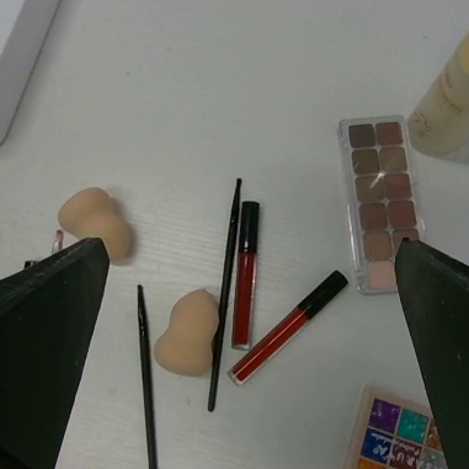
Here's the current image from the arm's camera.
**In standard image coordinates, where y grows downward, which of the colourful palette near (395, 444) or the nude palette near (384, 219) has the smaller y value?**
the nude palette

**Cutting away the image from the bottom up, is the colourful palette near (395, 444) gone before the nude palette near (384, 219)?**
yes

**If you counted objects on each side of the photo's vertical midline, which side's count, right or left, would include the nude palette near (384, 219)?**
right

